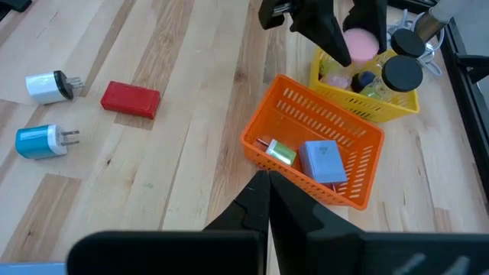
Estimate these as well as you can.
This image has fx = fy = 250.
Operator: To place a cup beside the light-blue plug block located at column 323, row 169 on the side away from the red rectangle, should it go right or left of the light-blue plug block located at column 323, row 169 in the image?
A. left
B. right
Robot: B.
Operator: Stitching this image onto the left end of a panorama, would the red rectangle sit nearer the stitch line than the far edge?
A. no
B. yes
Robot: A.
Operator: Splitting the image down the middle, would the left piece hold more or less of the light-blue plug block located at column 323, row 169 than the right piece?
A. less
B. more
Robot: A.
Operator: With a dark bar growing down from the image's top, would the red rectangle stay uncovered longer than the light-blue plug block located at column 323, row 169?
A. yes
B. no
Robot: B.
